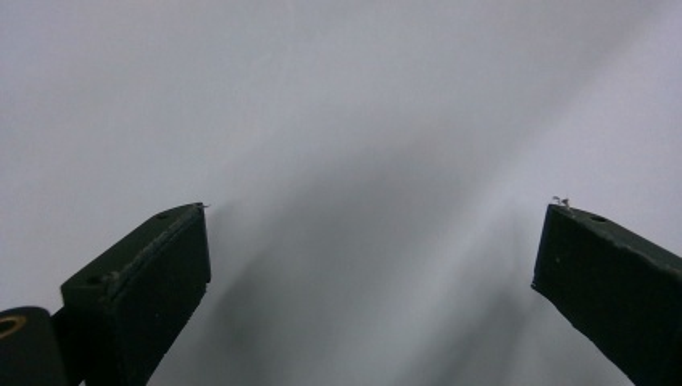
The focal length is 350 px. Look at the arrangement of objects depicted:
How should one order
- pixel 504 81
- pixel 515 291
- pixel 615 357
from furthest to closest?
pixel 504 81 > pixel 515 291 > pixel 615 357

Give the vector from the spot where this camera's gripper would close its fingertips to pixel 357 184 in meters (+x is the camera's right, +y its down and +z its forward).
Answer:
(-0.003, -0.011, 0.015)

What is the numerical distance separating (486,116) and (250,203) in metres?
0.098

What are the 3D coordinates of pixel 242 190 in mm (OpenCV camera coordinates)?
(-36, -1, 127)

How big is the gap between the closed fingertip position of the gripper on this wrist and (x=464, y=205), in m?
0.035

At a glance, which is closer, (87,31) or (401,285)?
(401,285)

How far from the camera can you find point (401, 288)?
0.365ft

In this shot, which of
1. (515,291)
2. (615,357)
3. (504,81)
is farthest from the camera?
(504,81)

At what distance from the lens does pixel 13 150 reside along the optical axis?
136 mm

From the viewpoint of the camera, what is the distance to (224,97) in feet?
0.476

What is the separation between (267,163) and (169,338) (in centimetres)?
7.3

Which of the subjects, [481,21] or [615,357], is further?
[481,21]

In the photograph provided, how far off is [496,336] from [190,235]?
0.091m

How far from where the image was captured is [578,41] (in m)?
0.157

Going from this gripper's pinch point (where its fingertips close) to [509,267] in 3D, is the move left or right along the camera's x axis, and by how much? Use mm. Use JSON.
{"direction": "right", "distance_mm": 45}

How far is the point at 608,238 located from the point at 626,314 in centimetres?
1.5

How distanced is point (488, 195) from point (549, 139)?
3.7 cm

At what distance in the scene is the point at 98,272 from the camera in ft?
0.200

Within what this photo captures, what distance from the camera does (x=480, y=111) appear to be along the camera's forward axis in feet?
0.461

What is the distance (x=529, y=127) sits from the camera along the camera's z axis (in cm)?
13.6

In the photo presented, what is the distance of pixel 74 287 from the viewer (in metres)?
0.057

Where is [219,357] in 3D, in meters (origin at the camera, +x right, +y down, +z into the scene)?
(-0.037, 0.050, 0.105)

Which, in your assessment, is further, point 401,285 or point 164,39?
point 164,39

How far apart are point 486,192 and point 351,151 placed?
0.051 metres

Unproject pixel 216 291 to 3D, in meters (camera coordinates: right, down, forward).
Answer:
(-0.040, 0.032, 0.113)

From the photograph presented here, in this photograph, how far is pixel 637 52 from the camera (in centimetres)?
15.2

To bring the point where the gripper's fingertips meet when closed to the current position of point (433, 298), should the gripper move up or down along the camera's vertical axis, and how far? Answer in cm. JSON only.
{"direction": "down", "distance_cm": 2.6}
